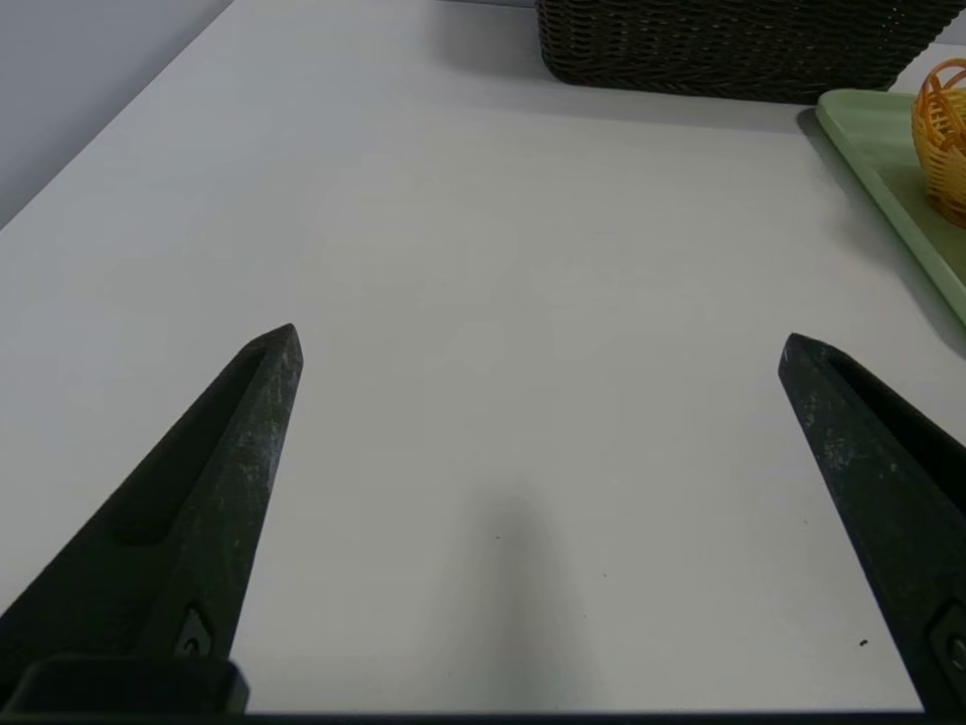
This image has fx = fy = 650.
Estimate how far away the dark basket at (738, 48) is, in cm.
40.6
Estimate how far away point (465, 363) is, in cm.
24.5
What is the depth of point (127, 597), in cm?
6.7
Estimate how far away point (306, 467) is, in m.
0.207
